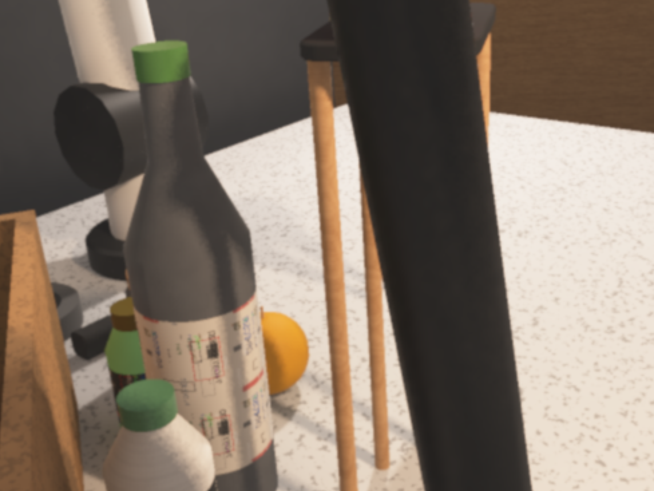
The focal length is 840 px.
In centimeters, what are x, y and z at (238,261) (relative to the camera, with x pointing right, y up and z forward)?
(-5.1, -0.9, 48.7)

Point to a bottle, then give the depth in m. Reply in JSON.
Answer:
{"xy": [198, 288], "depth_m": 0.476}

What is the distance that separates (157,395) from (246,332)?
83mm

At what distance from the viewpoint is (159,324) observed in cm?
48.8

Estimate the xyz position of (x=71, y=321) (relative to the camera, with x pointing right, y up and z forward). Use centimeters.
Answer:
(-24.0, -7.2, 78.8)

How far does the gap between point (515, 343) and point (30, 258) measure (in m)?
0.409

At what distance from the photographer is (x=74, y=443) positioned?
22.59 inches

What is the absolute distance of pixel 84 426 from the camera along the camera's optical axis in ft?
2.150

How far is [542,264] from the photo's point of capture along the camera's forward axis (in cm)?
86.6

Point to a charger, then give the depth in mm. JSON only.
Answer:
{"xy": [92, 339], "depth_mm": 741}

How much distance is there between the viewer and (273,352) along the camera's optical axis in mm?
644

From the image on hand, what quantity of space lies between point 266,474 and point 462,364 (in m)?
0.300

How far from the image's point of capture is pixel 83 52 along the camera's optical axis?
2.740ft

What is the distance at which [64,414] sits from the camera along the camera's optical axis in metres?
0.544

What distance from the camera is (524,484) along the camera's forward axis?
0.319 m
